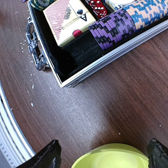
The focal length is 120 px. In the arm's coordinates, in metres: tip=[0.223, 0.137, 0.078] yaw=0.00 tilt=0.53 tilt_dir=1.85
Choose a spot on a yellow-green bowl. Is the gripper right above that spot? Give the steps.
Yellow-green bowl: at (111, 158)
Going straight down, the gripper lands at: (111, 126)
Offset right in the image ≈ -0.001 m
Offset up in the image ≈ -0.053 m
Image right, in the arm's axes = (cos(yaw), sin(yaw)) = (cos(0.00), sin(0.00)) = (1.000, 0.000)
Image up, in the arm's axes = (-sin(yaw), cos(yaw)) = (0.000, 1.000)
Move = offset right × image right + offset up × image up = -0.001 × (1.000, 0.000) + (-0.053) × (0.000, 1.000) = (-0.001, -0.053) m
New position = tip + move = (0.223, 0.137) + (-0.001, -0.053) = (0.222, 0.084) m
Length of the move = √((-0.001)² + (-0.053)²) = 0.053 m
Lined up (within 0.02 m)? 0.053 ≥ 0.02, so no
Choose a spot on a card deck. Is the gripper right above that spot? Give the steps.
Card deck: at (70, 21)
Going straight down, the gripper lands at: (111, 126)
Offset right in the image ≈ -0.053 m
Offset up in the image ≈ 0.152 m
Image right, in the arm's axes = (cos(yaw), sin(yaw)) = (cos(0.00), sin(0.00)) = (1.000, 0.000)
Image up, in the arm's axes = (-sin(yaw), cos(yaw)) = (0.000, 1.000)
Move = offset right × image right + offset up × image up = -0.053 × (1.000, 0.000) + 0.152 × (0.000, 1.000) = (-0.053, 0.152) m
New position = tip + move = (0.223, 0.137) + (-0.053, 0.152) = (0.170, 0.289) m
Length of the move = √((-0.053)² + 0.152²) = 0.161 m
Lined up (within 0.02 m)? 0.161 ≥ 0.02, so no
